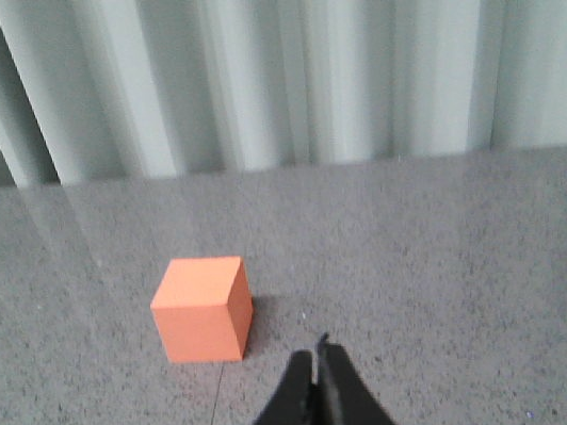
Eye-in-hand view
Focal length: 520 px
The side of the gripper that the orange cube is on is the left.
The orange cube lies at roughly 40 cm from the camera.
